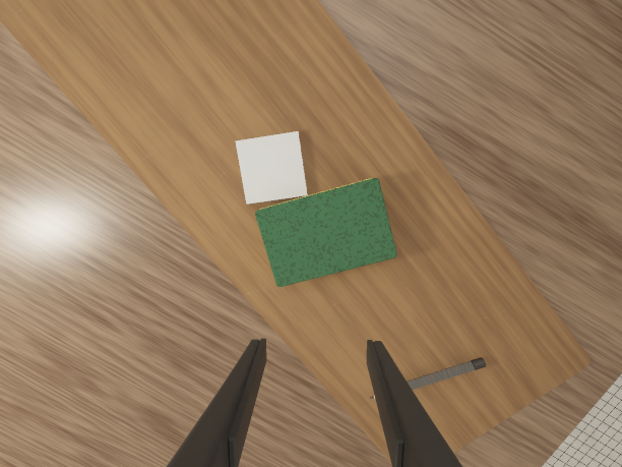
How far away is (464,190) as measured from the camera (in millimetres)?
302

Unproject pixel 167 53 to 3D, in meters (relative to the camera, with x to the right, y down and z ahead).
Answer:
(-0.128, -0.160, 0.293)

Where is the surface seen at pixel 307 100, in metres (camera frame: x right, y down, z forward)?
(-0.003, -0.119, 0.294)

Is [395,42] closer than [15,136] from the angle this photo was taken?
Yes

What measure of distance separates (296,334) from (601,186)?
316 mm

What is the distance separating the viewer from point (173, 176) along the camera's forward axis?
1.018ft

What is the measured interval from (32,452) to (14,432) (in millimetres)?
29

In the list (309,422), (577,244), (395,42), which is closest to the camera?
(395,42)

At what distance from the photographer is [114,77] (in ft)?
0.98

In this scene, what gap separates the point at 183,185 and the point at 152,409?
0.801 ft

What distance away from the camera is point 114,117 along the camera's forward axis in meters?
0.30

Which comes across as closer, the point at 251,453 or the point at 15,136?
the point at 15,136

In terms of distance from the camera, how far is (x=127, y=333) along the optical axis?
0.34 m

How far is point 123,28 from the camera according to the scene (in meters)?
0.29

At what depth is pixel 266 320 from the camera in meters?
0.33

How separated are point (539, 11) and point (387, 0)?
12.8 cm

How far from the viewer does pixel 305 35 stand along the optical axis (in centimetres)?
28.5
